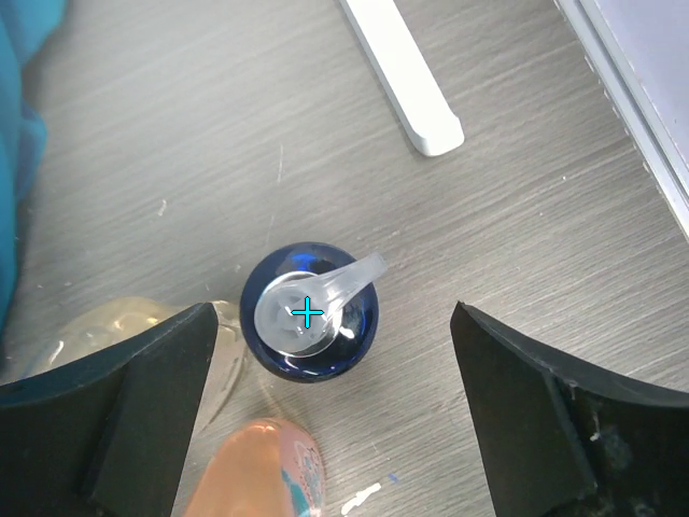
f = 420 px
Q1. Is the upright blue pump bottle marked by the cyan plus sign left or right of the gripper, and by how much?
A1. 8 millimetres to the left

